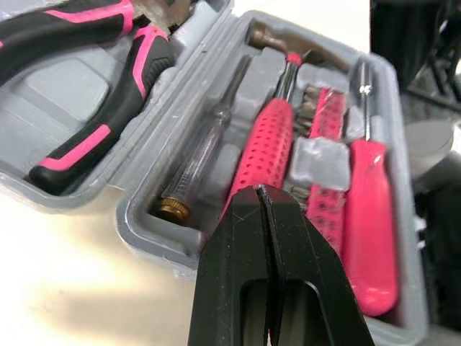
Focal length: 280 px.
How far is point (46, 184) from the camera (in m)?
0.10
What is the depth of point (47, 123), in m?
0.12
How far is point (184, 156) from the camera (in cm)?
13.5
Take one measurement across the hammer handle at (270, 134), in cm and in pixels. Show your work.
True span ≈ 2.3 cm
Opposite edges: (252, 129), (292, 142)
Apparent span = √((292 - 252)² + (142 - 129)²) = 42 px
